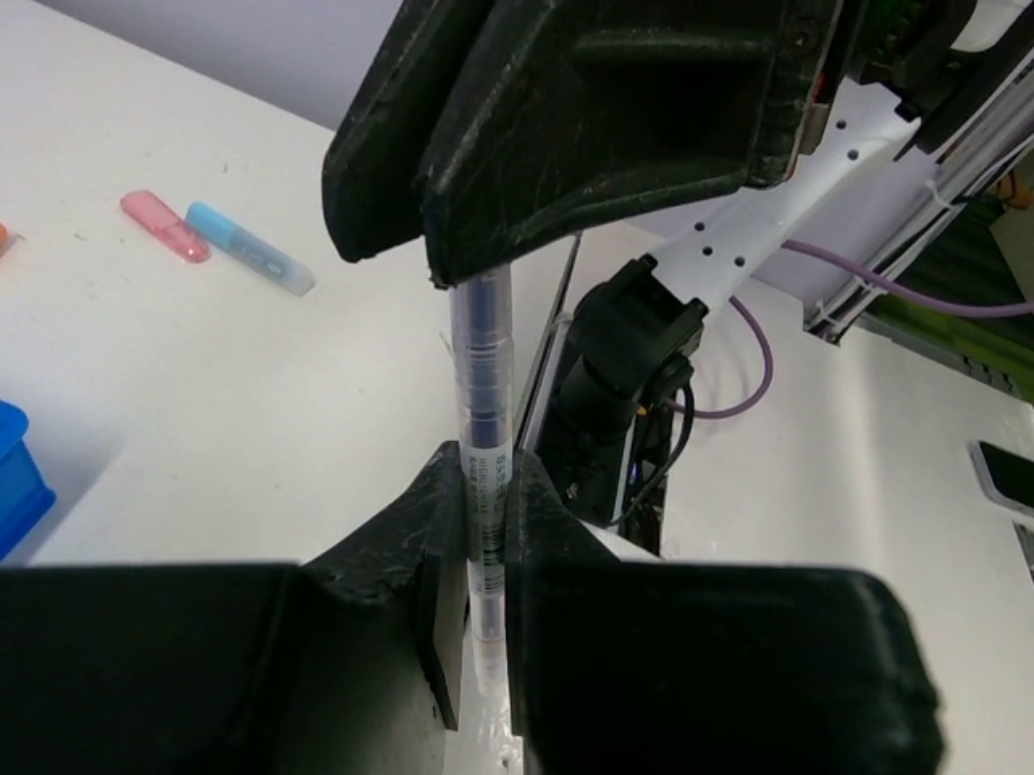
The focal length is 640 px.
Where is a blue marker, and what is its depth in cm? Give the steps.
Position in the image: (256, 254)
Endpoints: (188, 211), (310, 287)
Apparent size = √((310 − 188)² + (287 − 211)²) = 144 px
Actual size ≈ 11.7 cm
Distance = focal length × actual size / apparent size = 640 × 11.7 / 144 = 52.0 cm
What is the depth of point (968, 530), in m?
0.60
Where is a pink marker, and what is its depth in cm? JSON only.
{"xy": [141, 205], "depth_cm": 51.2}
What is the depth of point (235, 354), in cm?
46.8
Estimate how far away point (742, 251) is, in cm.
41.3
